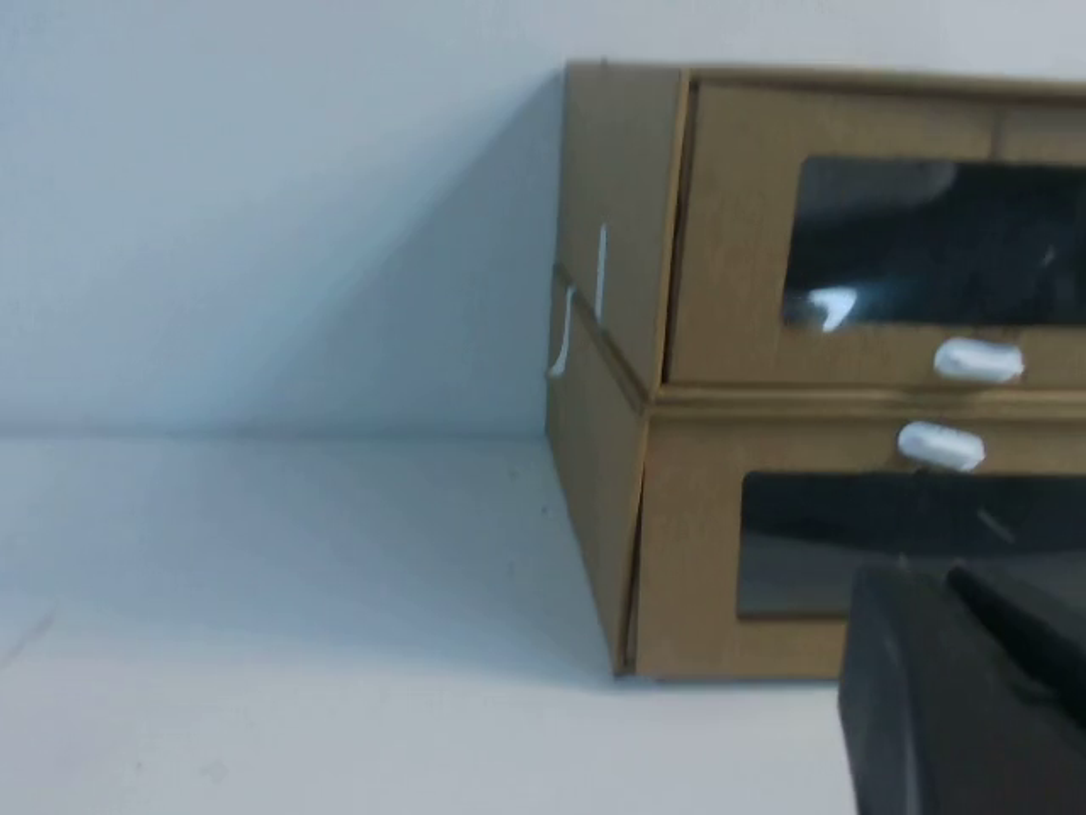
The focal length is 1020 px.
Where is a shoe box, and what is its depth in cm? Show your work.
Location: (849, 238)
Edges: (821, 75), (821, 386)
Size in the image = 386 - 75 = 311 px
Physical size ~ 12.4 cm
Depth = focal length * physical size / size in the image = 1020 * 12.4 / 311 = 40.7 cm
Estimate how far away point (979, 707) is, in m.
0.084
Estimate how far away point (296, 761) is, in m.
0.413
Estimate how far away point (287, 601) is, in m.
0.527
